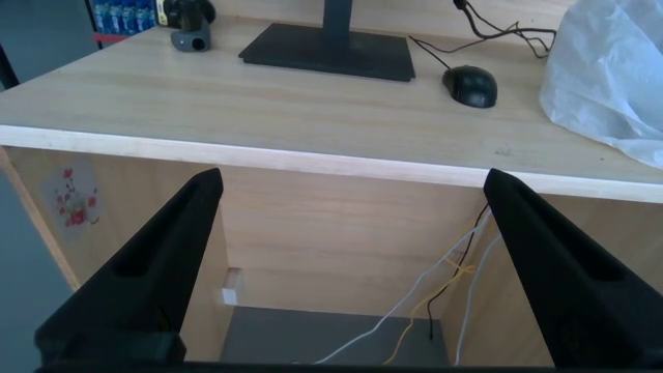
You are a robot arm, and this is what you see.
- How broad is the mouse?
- Approximately 6.1 cm.
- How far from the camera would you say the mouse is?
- Estimated at 36.8 cm.
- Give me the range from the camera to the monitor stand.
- Maybe 45.5 cm.
